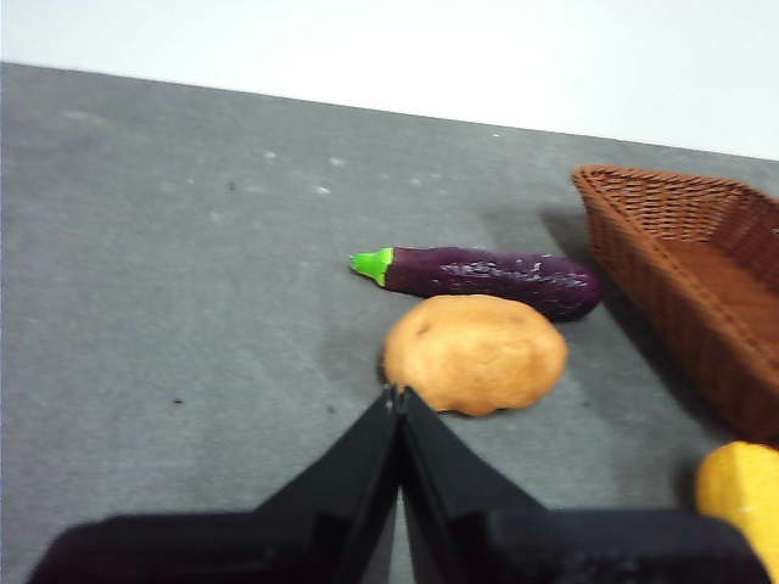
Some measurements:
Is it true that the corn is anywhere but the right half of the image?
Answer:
no
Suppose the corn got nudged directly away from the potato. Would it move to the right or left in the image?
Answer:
right
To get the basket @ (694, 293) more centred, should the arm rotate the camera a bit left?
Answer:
no
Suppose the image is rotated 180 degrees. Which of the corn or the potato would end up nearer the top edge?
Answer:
the corn
